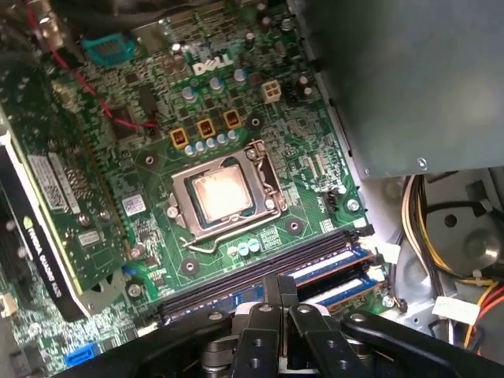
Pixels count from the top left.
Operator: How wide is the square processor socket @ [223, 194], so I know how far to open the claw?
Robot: 3.3 cm.
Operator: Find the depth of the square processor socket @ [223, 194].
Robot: 20.4 cm.
